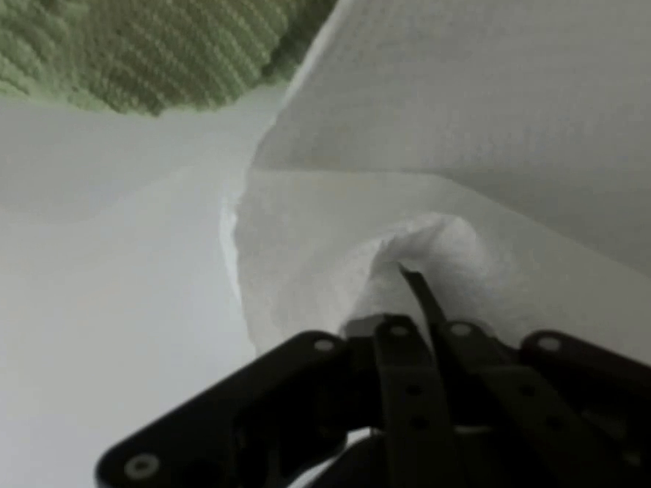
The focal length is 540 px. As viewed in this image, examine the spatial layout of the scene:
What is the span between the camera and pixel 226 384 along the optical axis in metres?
0.106

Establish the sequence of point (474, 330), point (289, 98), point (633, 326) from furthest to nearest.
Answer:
point (633, 326), point (289, 98), point (474, 330)

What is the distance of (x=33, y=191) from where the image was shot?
0.152 metres

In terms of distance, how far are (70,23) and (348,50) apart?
7.4 cm

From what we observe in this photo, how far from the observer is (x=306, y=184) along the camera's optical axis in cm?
16.8

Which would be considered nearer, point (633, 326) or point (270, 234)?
point (270, 234)

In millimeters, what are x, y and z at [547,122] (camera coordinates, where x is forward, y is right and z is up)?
(183, 74, 40)

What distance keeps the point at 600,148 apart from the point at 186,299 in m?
0.149

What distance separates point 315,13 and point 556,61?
8.4 cm

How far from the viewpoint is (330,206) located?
0.168 metres

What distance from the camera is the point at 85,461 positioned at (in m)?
0.176

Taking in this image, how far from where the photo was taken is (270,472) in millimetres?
104

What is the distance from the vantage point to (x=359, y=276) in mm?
162

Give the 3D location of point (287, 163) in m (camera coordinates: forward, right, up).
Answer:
(0.166, -0.012, 0.025)

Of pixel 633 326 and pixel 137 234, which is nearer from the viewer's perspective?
pixel 137 234

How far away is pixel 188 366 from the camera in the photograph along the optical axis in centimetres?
17.6

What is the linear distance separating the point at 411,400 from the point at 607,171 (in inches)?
5.44

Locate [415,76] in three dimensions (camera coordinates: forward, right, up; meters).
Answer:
(0.167, 0.027, 0.052)

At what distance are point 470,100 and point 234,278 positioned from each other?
9.5 cm

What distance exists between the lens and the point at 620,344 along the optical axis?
0.674 feet

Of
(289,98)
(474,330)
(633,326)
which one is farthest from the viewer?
(633,326)

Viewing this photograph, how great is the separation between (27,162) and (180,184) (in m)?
0.043
